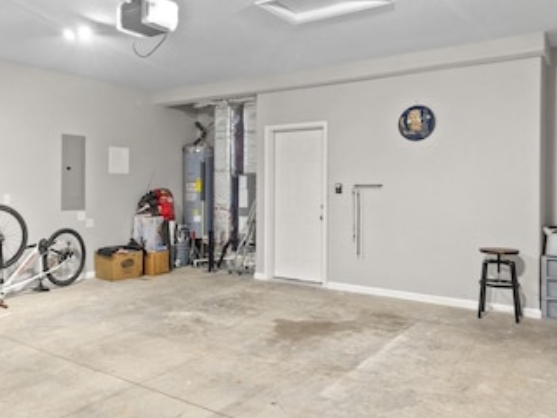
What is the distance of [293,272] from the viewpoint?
683 centimetres

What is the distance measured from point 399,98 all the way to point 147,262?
3.93 meters

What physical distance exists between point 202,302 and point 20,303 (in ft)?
6.51

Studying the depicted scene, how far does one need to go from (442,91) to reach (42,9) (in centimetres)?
421

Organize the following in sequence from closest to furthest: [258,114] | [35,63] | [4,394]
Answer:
[4,394] → [35,63] → [258,114]

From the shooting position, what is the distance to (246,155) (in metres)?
7.31

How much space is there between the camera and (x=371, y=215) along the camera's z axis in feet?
20.5

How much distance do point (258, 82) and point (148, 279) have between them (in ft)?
10.0

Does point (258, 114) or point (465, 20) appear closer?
point (465, 20)

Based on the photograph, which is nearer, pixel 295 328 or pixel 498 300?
pixel 295 328

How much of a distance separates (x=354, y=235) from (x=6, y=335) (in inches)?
158

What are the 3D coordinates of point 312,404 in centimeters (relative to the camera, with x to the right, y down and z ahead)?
(18, 114, 307)

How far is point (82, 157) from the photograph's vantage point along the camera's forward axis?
6.49m

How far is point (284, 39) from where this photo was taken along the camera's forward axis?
5.06 m

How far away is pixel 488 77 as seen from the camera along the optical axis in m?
5.58

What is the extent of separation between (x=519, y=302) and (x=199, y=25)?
406 cm

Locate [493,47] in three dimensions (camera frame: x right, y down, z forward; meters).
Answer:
(2.09, -1.61, 5.34)

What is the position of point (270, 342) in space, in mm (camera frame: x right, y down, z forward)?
(-89, 1088, 4222)

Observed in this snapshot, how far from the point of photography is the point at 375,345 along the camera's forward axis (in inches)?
168

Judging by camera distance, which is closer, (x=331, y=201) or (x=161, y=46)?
(x=161, y=46)

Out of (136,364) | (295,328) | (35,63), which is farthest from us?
(35,63)

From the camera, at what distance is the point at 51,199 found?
609 centimetres

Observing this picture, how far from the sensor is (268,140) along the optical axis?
6897mm
